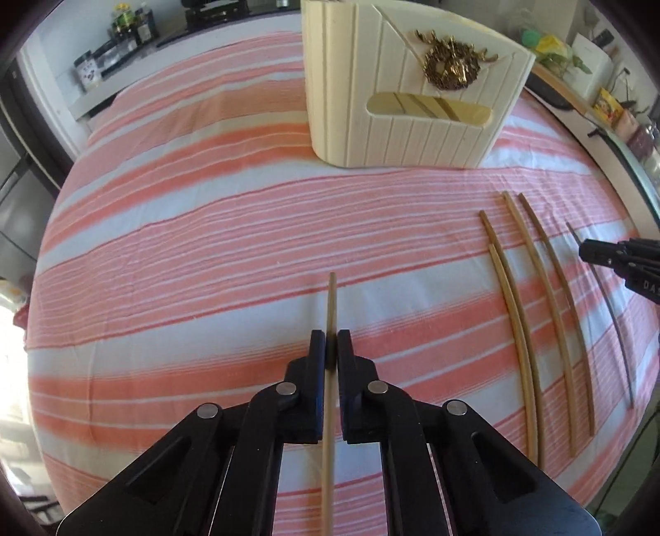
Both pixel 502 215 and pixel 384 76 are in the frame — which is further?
pixel 502 215

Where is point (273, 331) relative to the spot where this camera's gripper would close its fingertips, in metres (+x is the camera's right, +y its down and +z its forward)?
(-0.029, -0.004, 0.001)

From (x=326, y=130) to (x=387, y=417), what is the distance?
0.550 ft

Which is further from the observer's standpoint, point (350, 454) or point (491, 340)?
point (491, 340)

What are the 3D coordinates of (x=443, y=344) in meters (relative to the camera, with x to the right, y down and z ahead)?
(0.065, 0.040, 0.128)

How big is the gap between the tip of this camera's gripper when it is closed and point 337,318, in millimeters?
12

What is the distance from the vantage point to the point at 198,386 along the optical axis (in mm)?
117

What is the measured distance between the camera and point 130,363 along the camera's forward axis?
118 millimetres

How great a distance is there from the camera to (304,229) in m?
0.156

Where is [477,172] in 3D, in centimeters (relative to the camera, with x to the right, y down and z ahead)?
(13.2, -8.8, 18.3)

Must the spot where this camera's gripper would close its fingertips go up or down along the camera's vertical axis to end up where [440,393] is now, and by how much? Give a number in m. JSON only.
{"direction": "down", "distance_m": 0.031}

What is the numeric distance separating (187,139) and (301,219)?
159mm

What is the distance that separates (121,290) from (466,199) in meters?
0.265

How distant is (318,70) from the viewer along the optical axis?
11.5 centimetres

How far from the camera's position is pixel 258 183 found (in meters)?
0.172

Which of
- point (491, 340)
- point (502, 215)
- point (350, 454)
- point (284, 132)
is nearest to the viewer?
point (350, 454)

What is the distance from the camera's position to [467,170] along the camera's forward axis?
0.185 metres

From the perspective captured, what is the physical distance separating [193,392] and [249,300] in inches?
2.48

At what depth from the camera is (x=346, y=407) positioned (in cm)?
7.4

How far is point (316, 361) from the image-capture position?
0.095 m

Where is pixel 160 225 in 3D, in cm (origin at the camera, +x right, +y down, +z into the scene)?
(-12.4, -3.5, 15.8)

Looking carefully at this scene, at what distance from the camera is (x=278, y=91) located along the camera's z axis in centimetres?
23.1

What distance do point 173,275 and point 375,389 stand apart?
138 mm

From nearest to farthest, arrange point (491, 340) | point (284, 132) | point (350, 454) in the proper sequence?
point (350, 454) → point (491, 340) → point (284, 132)

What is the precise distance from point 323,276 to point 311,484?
11.7 centimetres

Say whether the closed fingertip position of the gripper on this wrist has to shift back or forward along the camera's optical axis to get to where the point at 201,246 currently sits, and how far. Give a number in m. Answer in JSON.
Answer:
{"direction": "forward", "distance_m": 0.020}
